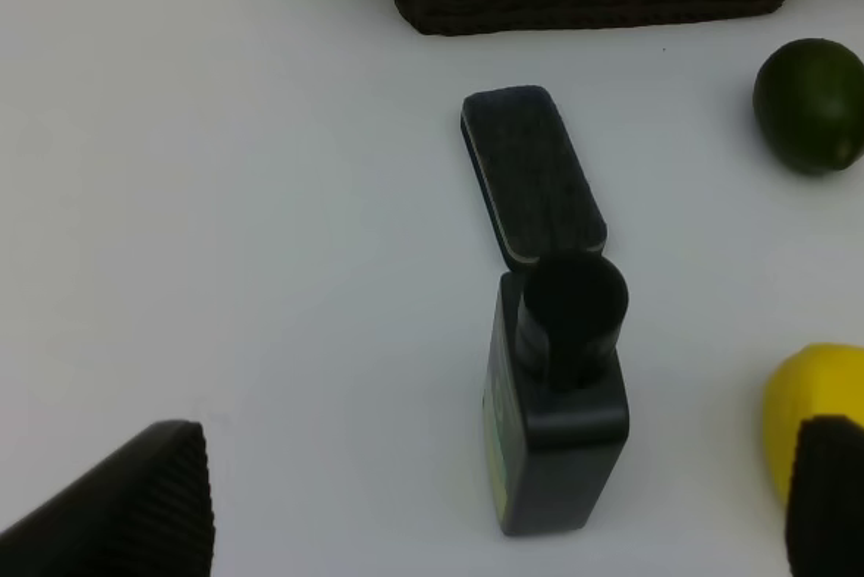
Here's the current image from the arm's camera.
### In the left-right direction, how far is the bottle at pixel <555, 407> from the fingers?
right by 22 millimetres

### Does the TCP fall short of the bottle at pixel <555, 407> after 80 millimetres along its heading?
yes

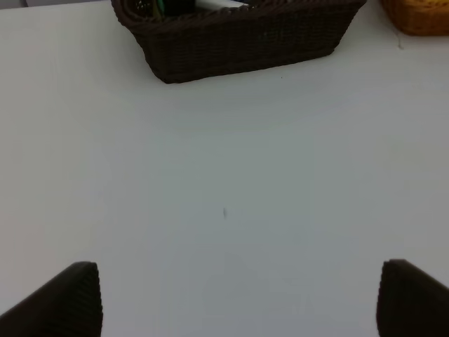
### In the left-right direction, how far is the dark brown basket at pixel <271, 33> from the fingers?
right by 49 millimetres

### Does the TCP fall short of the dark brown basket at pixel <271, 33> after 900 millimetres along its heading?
no

